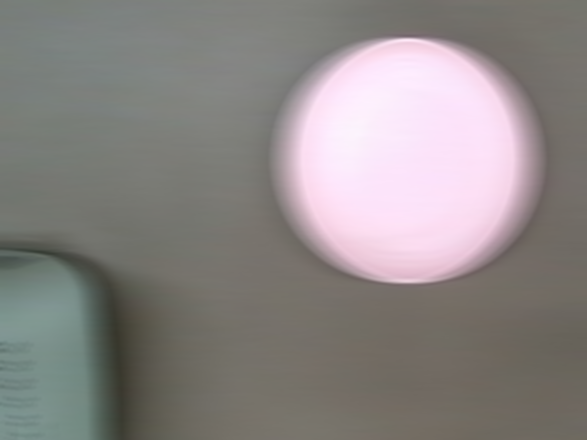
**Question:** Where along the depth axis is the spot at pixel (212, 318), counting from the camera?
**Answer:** about 68.6cm

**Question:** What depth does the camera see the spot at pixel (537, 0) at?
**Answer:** about 60.3cm

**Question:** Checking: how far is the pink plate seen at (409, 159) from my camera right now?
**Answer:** about 63.2cm

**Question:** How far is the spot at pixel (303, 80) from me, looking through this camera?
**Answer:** about 64.8cm

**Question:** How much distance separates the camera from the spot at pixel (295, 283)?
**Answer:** about 66.9cm

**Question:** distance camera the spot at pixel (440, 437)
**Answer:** about 65.9cm

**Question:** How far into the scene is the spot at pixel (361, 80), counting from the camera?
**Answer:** about 62.6cm

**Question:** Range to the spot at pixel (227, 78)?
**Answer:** about 65.9cm

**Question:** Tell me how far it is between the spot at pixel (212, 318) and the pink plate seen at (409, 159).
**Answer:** about 22.5cm

